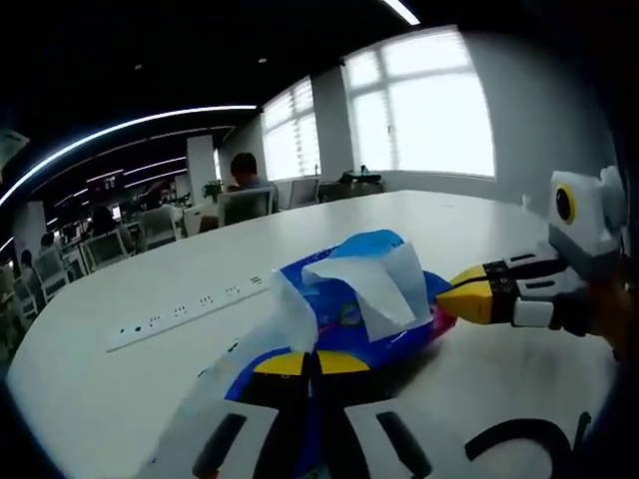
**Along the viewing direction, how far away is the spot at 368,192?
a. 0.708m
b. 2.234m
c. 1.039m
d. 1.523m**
b

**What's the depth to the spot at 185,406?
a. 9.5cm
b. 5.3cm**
a

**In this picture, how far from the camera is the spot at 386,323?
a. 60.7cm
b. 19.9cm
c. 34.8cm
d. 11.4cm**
d

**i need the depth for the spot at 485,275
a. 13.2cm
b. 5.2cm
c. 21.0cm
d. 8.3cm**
a

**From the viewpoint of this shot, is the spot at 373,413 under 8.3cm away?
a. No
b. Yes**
b

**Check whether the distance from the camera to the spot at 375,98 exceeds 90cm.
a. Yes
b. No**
a

